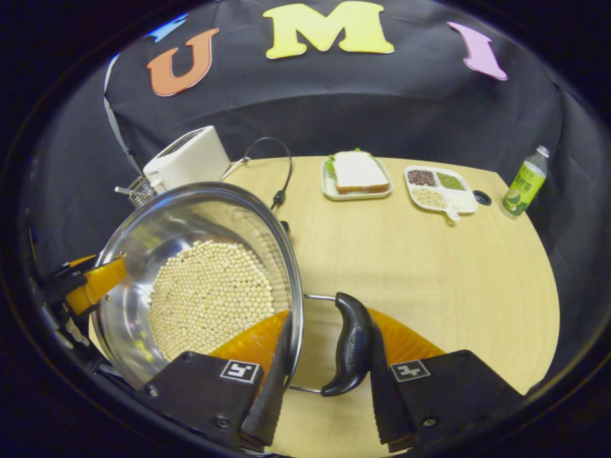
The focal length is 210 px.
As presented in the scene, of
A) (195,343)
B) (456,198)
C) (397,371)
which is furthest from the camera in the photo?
(456,198)

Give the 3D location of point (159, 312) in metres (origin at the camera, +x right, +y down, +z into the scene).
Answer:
(-0.185, 0.114, 0.185)

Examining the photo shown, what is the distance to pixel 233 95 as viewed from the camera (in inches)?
19.03

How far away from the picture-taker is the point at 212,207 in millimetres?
206

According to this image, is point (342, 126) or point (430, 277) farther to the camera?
point (342, 126)

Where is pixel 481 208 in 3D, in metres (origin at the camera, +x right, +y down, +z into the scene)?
(0.393, -0.057, 0.333)

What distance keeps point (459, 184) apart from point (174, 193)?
555mm

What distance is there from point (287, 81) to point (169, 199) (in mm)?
516

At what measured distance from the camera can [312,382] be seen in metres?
0.194

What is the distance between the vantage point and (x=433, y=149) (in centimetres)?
53.6

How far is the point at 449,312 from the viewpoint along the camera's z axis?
22.4 centimetres

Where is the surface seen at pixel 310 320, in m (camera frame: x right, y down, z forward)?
(0.005, 0.144, 0.257)

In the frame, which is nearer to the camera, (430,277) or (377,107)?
(430,277)

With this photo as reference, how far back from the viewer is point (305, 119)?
54.8cm

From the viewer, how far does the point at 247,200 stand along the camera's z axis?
172mm

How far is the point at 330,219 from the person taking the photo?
38.7 cm

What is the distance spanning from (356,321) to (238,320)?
123 mm

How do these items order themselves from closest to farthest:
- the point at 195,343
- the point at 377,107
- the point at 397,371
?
the point at 397,371
the point at 195,343
the point at 377,107

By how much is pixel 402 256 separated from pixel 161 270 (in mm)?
365

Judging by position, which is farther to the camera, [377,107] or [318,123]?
[318,123]

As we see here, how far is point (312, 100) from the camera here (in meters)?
0.492

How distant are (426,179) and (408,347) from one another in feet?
1.470

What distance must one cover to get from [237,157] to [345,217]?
1.710 ft
